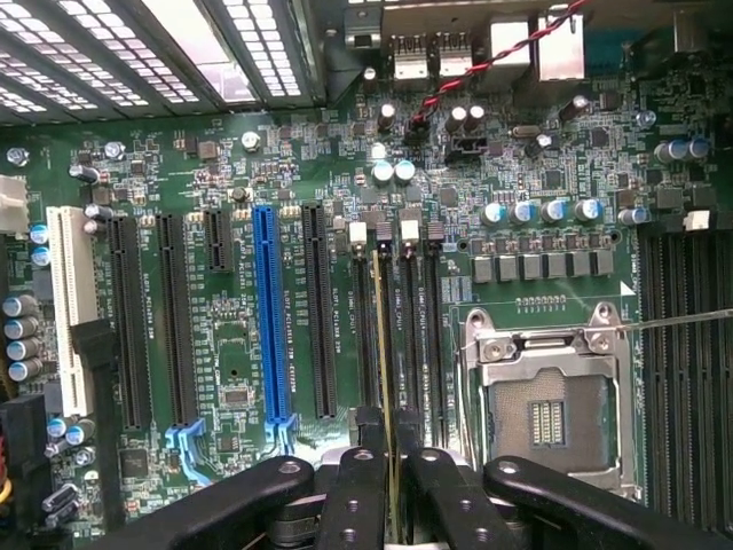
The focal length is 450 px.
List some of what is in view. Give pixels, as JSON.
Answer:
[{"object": "ram", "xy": [381, 345]}]

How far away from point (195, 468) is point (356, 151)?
151mm

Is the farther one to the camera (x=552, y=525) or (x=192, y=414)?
(x=192, y=414)

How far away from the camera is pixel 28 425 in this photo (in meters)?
0.185

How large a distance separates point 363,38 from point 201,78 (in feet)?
0.203

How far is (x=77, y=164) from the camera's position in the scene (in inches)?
7.64

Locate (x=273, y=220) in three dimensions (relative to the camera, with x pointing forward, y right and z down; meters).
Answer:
(0.187, -0.038, -0.025)

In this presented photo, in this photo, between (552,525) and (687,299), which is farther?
(687,299)

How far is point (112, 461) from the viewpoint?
0.635ft

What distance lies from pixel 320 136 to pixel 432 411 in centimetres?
12.9

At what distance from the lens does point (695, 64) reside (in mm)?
195

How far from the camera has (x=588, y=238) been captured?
19.6cm

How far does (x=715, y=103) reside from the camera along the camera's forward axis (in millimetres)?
196

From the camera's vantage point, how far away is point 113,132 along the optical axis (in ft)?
0.637

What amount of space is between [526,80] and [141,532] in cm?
18.9

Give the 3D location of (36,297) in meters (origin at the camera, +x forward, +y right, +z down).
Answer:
(0.195, -0.144, 0.007)

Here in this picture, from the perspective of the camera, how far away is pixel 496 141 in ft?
0.640
